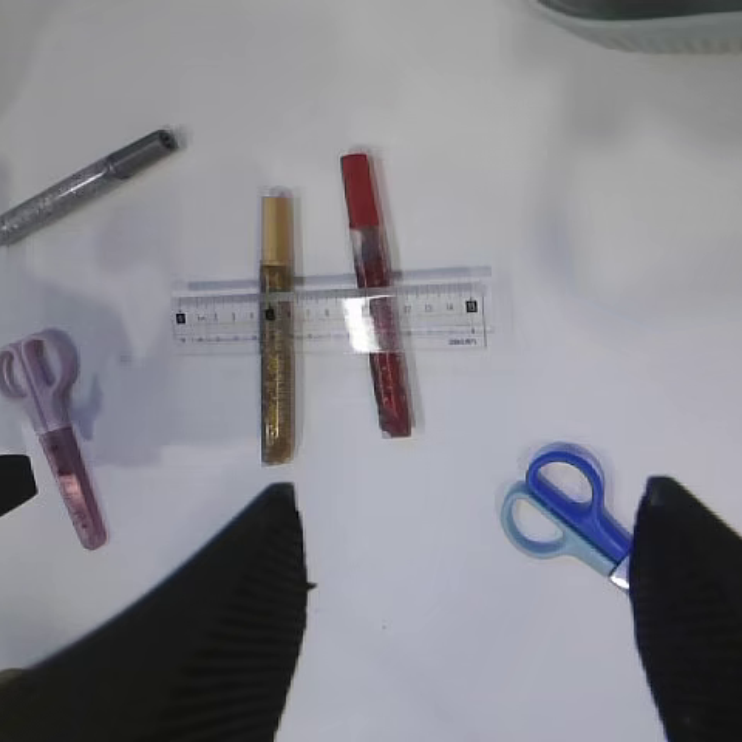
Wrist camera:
Prompt: to reach the purple scissors located at (28,379) do the jaws go right? (yes/no)
Response: No

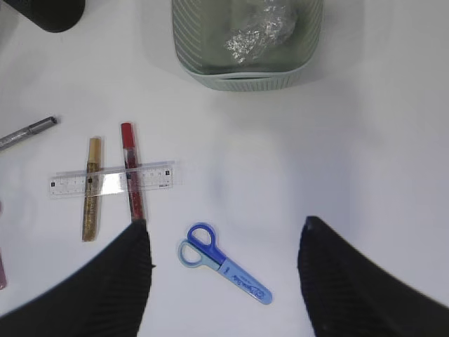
Prompt: to reach the silver glue pen do the jaws go right? (yes/no)
Response: No

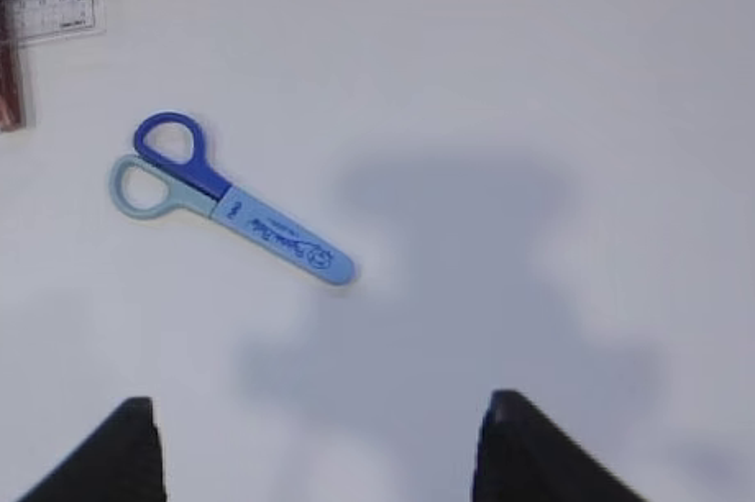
Prompt: to reach the blue scissors do the jaws go right? (yes/no)
Response: No

